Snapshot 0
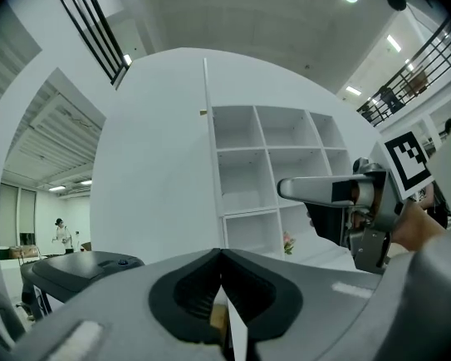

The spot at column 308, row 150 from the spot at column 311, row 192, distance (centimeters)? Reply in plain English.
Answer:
They're about 75.3 cm apart.
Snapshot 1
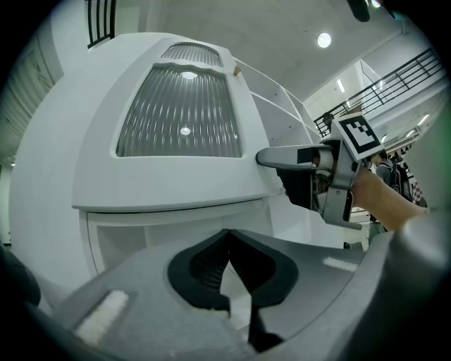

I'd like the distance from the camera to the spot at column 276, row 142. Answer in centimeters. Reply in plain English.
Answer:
56.9 cm, roughly.
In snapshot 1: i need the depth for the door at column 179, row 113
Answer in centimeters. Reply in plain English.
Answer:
It's 14.3 cm away.
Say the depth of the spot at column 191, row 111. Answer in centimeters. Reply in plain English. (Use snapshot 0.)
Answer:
It's 98.5 cm away.
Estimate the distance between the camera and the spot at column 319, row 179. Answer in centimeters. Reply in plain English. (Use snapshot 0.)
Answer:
Looks like 11.5 cm.
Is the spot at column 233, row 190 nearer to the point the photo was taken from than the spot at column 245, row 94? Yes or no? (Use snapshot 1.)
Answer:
Yes.
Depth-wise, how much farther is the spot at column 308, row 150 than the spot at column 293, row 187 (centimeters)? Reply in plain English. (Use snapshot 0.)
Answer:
Roughly 57.0 cm.
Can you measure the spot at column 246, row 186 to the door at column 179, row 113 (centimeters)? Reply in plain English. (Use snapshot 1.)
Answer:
~15.3 cm
